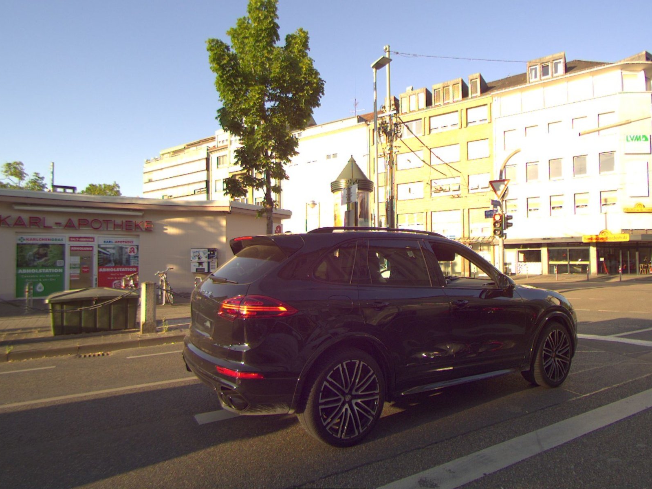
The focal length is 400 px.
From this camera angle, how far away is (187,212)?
1815cm

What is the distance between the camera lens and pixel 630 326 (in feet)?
26.7

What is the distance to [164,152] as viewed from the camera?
66.9m

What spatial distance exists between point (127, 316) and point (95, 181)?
83344 millimetres

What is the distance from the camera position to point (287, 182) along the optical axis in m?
51.9

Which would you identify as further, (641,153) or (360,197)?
(641,153)

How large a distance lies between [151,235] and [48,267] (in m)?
3.92

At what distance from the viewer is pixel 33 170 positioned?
36.6 metres

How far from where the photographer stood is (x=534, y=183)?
3536cm

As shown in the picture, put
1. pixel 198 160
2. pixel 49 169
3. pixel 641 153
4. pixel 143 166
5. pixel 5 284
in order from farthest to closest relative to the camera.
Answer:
pixel 143 166, pixel 198 160, pixel 49 169, pixel 641 153, pixel 5 284

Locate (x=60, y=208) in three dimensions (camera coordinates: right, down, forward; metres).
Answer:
(-10.59, -1.37, 16.15)

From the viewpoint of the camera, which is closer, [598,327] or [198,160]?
[598,327]

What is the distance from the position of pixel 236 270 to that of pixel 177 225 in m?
16.0

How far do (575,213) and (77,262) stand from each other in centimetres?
3561

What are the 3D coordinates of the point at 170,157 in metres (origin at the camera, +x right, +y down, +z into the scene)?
(-25.08, -13.61, 65.31)

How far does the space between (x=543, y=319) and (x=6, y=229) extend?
1798cm

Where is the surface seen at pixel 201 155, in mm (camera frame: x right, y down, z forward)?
(-18752, -12840, 60794)

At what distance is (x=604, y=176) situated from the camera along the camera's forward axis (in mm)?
32459

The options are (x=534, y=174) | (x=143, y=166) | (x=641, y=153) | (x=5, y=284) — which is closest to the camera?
(x=5, y=284)

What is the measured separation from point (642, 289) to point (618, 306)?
6840mm

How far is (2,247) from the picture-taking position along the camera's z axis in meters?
15.0

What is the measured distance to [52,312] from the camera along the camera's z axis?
8104 mm
